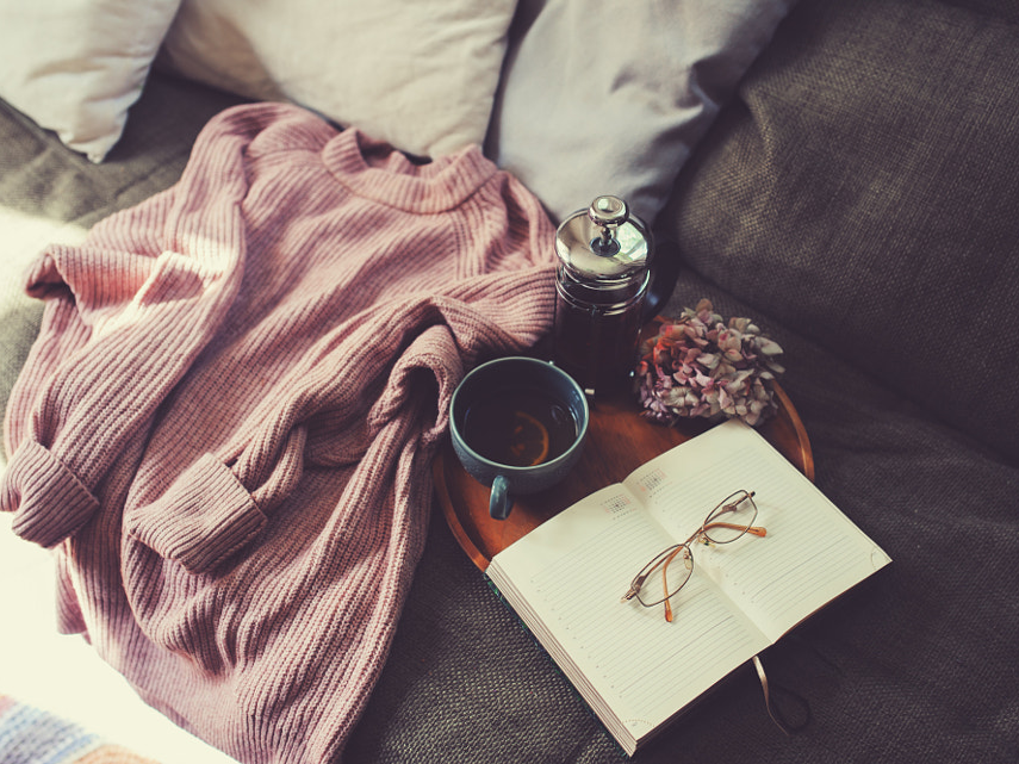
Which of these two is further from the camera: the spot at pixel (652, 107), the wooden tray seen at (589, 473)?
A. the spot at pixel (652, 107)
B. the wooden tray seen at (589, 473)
A
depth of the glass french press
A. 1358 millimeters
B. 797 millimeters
B
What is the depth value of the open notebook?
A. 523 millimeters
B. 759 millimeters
B
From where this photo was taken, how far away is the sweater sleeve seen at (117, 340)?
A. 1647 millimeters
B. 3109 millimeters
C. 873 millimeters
C
